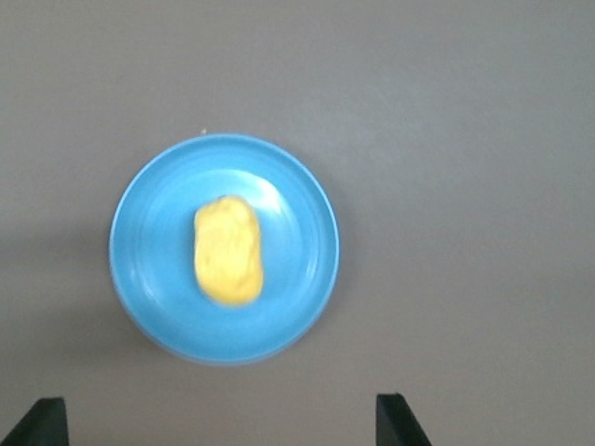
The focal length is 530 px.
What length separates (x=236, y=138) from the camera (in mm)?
455

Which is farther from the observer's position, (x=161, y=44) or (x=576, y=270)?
(x=576, y=270)

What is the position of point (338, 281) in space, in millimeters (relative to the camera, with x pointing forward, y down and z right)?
(480, 53, 36)

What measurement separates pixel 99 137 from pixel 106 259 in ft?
0.364

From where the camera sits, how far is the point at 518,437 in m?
0.499

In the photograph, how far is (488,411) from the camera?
0.496 meters

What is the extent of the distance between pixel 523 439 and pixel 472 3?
399mm

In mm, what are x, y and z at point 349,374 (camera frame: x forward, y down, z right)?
(486, 139, 46)

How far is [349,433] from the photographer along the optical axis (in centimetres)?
48.9

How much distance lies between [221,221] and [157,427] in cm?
20.6

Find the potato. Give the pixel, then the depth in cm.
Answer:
(229, 252), 43.0 cm

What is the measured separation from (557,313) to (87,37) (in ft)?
1.618

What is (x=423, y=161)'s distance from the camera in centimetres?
47.9

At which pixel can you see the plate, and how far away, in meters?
(145, 294), 0.454 meters

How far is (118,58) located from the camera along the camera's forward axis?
1.493 ft

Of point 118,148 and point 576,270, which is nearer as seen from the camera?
point 118,148

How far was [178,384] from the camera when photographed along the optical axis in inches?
18.75

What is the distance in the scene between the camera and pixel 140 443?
1.562 ft
